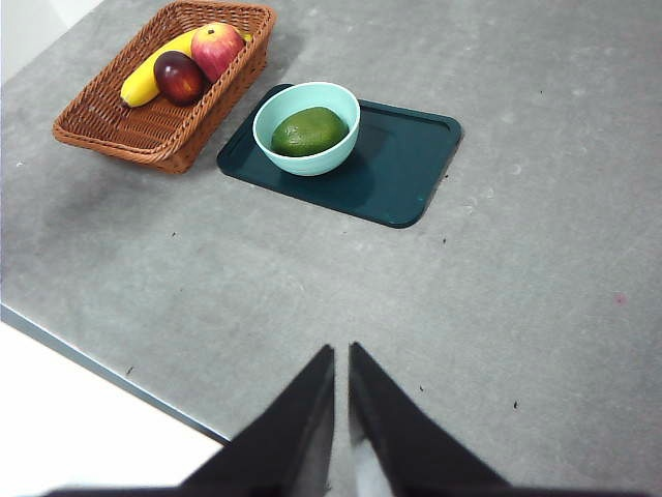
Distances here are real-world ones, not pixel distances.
**Give me the direct distance from the spot at x=266, y=348 to the spot at x=259, y=338.**
About 1.3 cm

**How much farther off is the spot at x=299, y=37 than the spot at x=266, y=348?**
About 26.3 cm

**Give me the range from the camera to the spot at x=382, y=391.**
About 9.4 cm

